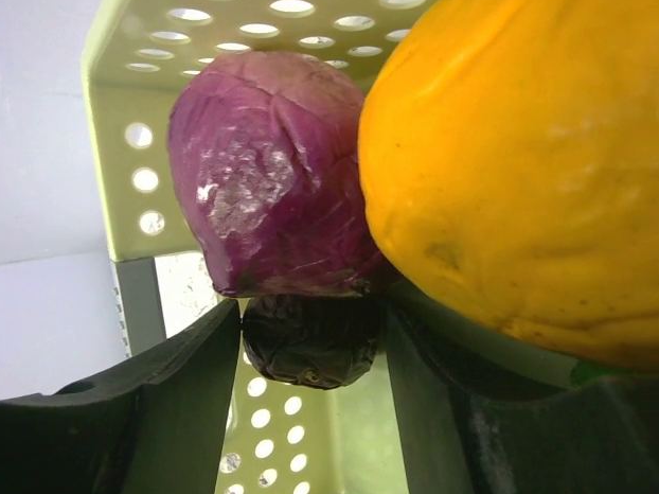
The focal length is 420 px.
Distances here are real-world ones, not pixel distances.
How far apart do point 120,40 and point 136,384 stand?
0.082m

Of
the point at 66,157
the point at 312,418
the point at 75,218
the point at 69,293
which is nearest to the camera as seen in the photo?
the point at 312,418

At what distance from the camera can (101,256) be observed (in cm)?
80.0

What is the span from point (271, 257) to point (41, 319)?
814mm

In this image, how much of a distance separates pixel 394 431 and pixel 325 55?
136 millimetres

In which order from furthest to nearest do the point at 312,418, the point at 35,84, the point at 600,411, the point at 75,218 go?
1. the point at 75,218
2. the point at 35,84
3. the point at 312,418
4. the point at 600,411

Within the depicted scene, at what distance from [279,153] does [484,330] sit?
74 millimetres

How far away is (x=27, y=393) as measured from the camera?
68.7 cm

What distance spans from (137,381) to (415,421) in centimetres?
6.0

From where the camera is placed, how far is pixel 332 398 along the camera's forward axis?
0.195 m

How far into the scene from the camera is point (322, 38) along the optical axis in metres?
0.101

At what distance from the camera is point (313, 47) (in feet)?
0.346

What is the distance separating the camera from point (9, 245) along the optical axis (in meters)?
0.645

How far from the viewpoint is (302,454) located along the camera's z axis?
0.645 feet

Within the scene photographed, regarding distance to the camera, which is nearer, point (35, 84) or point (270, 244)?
point (270, 244)

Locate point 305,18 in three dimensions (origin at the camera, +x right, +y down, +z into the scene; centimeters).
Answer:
(-0.5, -4.9, 9.0)

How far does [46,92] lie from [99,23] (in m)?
0.303

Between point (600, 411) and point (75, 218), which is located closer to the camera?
point (600, 411)

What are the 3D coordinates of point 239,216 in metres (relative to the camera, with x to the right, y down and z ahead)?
(-0.019, -0.006, 0.088)

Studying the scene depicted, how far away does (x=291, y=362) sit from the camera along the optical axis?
12.7cm

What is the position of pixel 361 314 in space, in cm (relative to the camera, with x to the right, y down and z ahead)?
(1.0, 2.1, 13.2)

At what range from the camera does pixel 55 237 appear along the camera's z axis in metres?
0.673

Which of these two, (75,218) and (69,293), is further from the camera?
(69,293)
